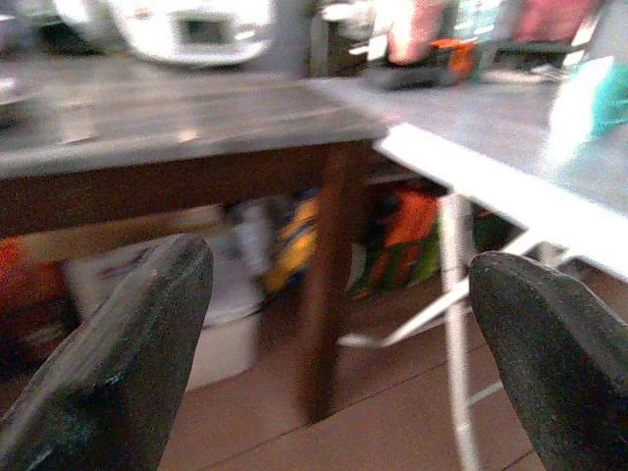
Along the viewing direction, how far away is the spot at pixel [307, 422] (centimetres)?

89.5

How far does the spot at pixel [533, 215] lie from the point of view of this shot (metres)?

0.368

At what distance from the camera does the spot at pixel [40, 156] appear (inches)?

14.6

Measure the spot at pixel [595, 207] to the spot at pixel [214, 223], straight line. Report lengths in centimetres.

86.6

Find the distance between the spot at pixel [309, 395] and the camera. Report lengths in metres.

0.846

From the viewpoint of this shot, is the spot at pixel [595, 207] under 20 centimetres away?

No

